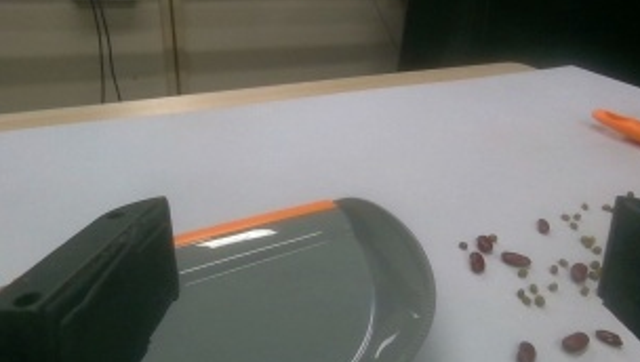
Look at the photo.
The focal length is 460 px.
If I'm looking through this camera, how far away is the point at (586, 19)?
Somewhere near 102.1 centimetres.
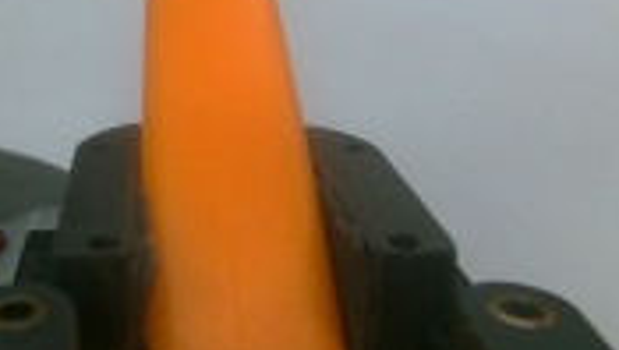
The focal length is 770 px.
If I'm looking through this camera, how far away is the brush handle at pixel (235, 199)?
Somewhere near 9.2 centimetres.
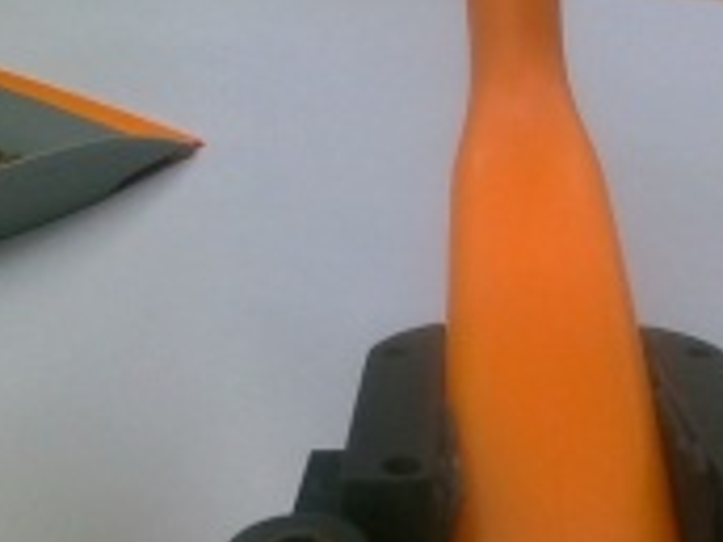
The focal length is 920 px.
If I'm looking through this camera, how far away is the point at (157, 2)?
Somewhere near 47.4 centimetres.
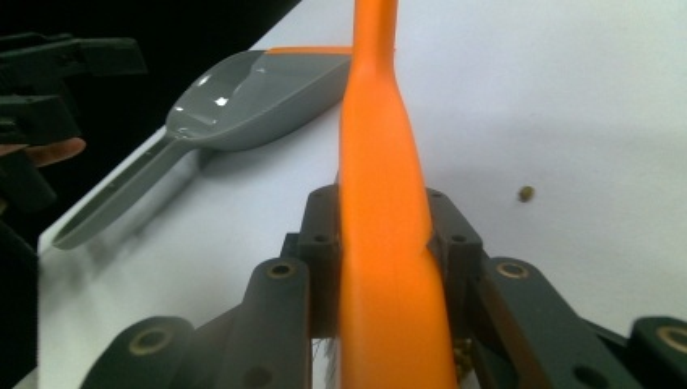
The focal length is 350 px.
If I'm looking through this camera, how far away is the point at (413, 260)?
Somewhere near 7.3 centimetres.
